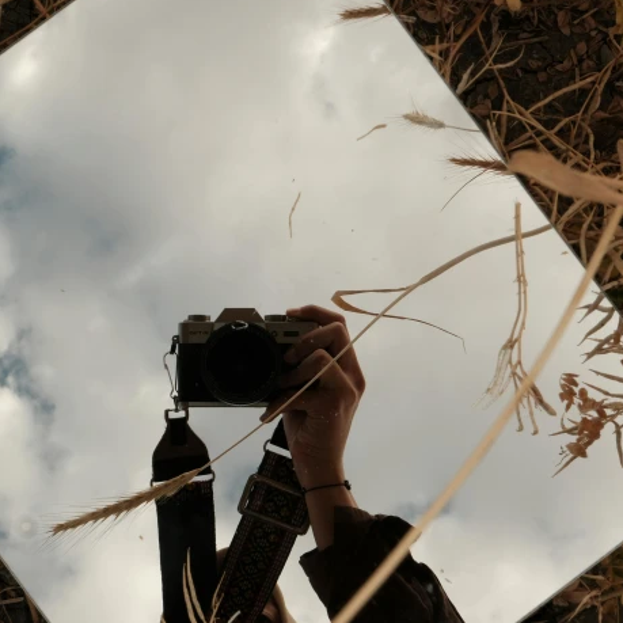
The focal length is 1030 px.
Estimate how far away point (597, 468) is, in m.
0.707
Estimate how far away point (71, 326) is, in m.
0.699
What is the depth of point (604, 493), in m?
0.707
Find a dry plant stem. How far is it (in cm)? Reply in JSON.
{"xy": [187, 478], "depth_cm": 52.6}
